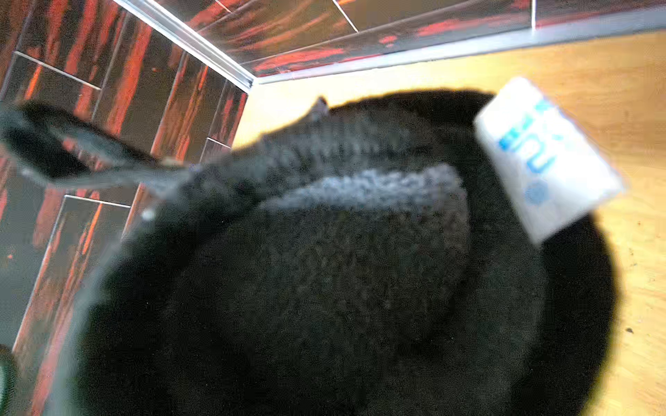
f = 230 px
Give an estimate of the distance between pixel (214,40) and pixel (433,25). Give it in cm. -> About 52.3 cm apart.
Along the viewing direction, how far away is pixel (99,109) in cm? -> Approximately 51.3 cm.
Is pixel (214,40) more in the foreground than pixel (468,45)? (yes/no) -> No.
